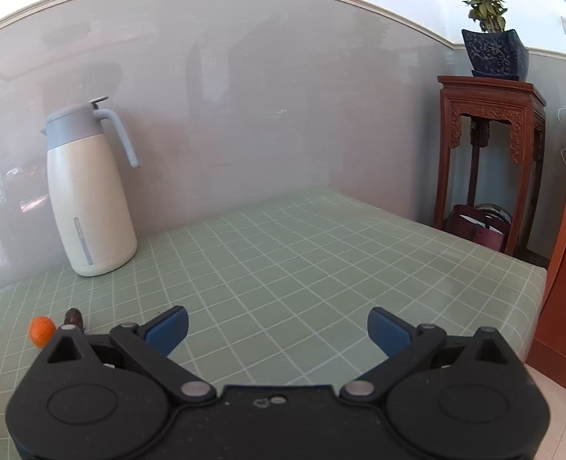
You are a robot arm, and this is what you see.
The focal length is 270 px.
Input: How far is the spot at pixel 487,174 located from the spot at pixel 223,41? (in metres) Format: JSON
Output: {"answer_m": 1.085}
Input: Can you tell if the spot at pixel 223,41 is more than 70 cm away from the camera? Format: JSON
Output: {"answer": false}
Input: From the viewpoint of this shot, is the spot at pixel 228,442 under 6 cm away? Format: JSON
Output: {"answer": true}
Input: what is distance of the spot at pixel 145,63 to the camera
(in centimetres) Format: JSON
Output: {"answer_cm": 40.7}
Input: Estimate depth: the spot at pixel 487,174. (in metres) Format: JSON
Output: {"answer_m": 0.916}
